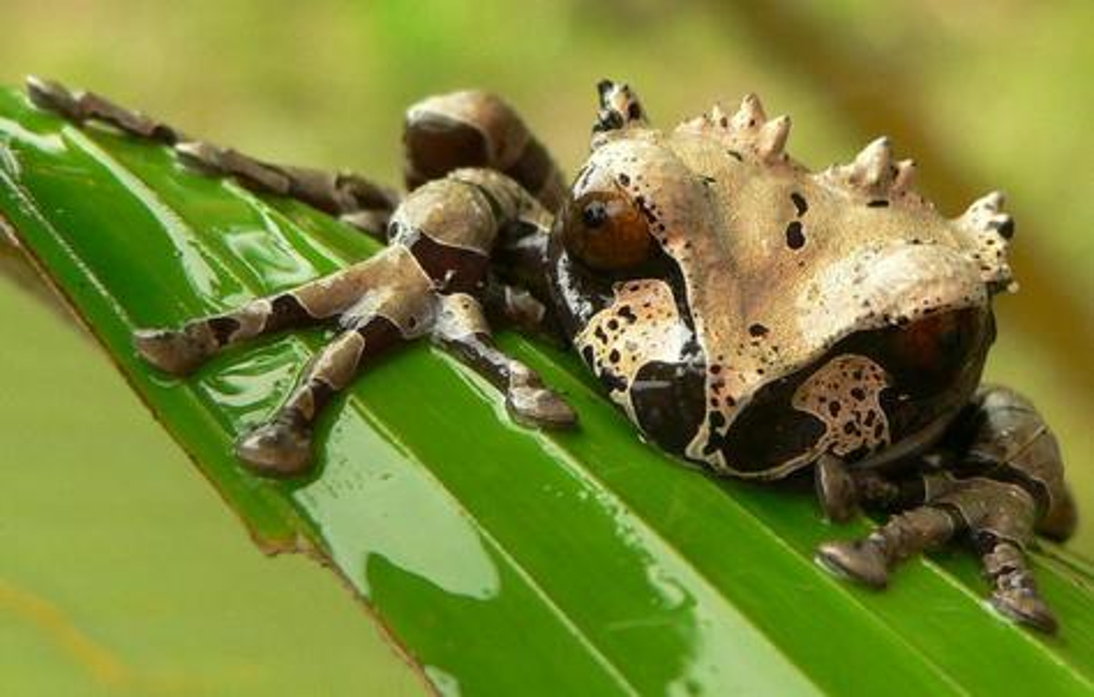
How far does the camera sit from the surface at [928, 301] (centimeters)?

10.5 cm

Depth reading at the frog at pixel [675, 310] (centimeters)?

10.8 cm

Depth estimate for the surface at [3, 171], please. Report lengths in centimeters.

11.2 cm

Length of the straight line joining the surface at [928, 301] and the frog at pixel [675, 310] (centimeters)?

1.2 cm

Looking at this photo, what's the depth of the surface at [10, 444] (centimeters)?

12.3 cm

